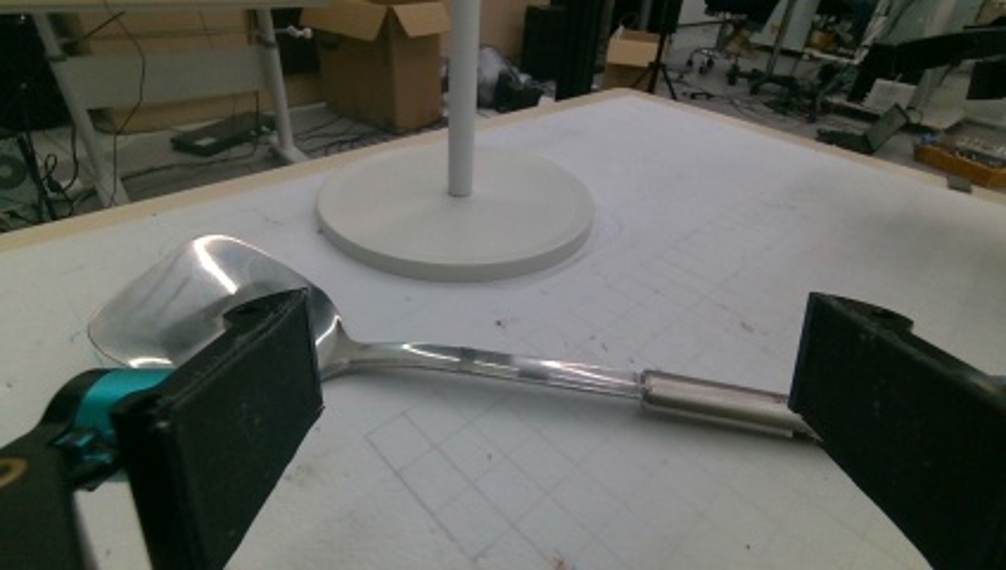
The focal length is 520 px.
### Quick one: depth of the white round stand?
Looks like 14.5 inches.

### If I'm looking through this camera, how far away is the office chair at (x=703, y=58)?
153.0 inches from the camera.

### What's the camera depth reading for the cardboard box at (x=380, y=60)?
Looks like 85.1 inches.

